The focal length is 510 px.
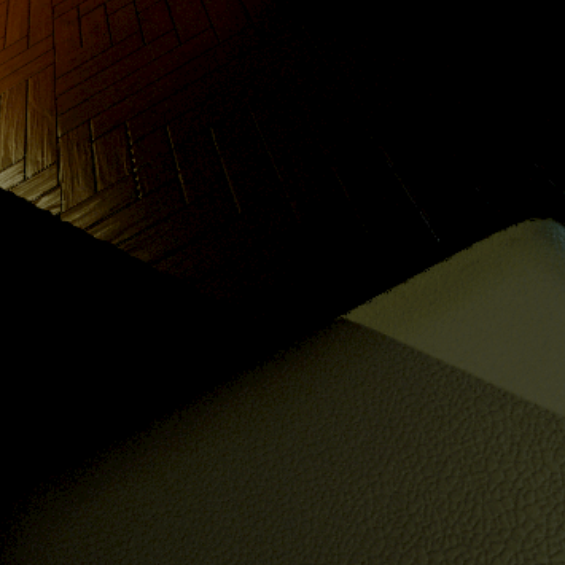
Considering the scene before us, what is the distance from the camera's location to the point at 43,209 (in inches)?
73.9

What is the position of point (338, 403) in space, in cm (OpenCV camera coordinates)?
(7, 15, 63)

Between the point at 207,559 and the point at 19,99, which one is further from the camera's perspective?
the point at 19,99

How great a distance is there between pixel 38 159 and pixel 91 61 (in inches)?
21.5

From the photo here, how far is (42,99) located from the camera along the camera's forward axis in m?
2.31

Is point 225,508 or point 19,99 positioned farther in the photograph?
point 19,99

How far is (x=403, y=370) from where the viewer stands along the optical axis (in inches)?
23.9

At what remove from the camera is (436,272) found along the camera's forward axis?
2.17ft

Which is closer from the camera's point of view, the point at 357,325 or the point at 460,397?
the point at 460,397

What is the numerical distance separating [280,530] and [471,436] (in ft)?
0.79

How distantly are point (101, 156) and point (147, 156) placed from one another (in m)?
0.22

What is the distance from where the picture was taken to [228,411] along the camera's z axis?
0.70 meters

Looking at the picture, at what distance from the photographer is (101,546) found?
68 centimetres

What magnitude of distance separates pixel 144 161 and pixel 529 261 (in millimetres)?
1437

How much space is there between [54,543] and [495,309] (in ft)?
2.09

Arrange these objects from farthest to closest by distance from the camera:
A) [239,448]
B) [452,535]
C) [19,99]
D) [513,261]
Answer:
[19,99] > [239,448] > [513,261] > [452,535]

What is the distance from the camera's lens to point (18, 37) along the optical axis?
2768mm

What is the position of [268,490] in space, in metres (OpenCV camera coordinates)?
(-0.01, 0.25, 0.61)

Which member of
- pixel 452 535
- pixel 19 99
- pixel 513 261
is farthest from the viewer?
pixel 19 99

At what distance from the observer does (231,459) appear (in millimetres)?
658

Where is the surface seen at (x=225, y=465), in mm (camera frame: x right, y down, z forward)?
(-65, 228, 657)

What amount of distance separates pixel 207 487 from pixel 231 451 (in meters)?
0.05

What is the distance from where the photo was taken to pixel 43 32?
2670mm
